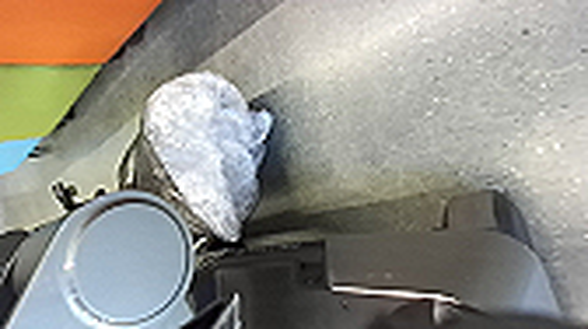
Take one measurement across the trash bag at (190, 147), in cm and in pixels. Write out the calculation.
Actual span ≈ 20.0 cm
Endpoints: (141, 127), (254, 173)
Apparent span = √((254 − 141)² + (173 − 127)²) = 122 px
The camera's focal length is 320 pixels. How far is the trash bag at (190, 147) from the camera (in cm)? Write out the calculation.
Depth = focal length × actual span ÷ apparent span = 320 × 20.0 ÷ 122 = 52.5 cm
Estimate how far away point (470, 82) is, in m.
0.442
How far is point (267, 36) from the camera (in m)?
0.629
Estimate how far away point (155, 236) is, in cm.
30.0
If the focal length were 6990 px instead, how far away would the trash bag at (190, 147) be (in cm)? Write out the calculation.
Depth = focal length × actual span ÷ apparent span = 6990 × 20.0 ÷ 122 = 1145.9 cm
